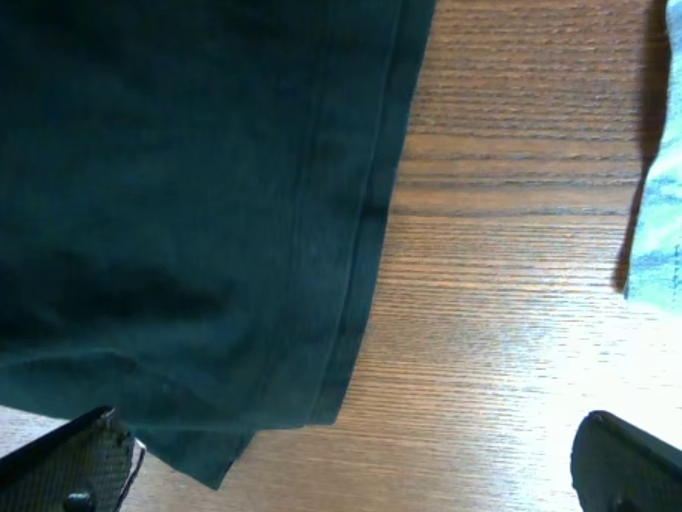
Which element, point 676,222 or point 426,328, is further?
point 426,328

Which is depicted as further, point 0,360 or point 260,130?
point 0,360

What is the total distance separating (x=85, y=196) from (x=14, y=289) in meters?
0.057

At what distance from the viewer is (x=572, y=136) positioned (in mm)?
160

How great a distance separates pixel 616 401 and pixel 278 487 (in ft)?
0.512

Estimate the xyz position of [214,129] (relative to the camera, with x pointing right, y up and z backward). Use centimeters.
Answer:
(-4.3, 4.4, -16.8)

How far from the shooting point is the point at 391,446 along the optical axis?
0.215 m

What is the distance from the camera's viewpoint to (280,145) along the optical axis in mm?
166

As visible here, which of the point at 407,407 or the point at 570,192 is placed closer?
the point at 570,192

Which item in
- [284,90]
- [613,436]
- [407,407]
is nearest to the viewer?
[613,436]

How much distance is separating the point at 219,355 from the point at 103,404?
0.068m

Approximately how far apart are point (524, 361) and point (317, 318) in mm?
84

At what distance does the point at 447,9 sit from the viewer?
0.155 m

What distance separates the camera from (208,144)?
17.0 cm

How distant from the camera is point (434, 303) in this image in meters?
0.188

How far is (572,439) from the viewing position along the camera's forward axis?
7.85 inches

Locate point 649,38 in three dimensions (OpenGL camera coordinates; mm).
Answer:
(96, 67, -147)

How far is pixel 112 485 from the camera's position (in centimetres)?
9.1

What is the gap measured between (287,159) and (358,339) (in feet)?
0.253

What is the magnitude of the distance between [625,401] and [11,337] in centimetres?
25.6

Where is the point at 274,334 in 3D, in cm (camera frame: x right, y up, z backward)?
(-2.6, -3.1, -19.0)

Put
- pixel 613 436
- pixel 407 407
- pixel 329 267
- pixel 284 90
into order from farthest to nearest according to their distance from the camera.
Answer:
1. pixel 407 407
2. pixel 329 267
3. pixel 284 90
4. pixel 613 436

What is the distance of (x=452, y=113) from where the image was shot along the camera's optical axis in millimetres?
164
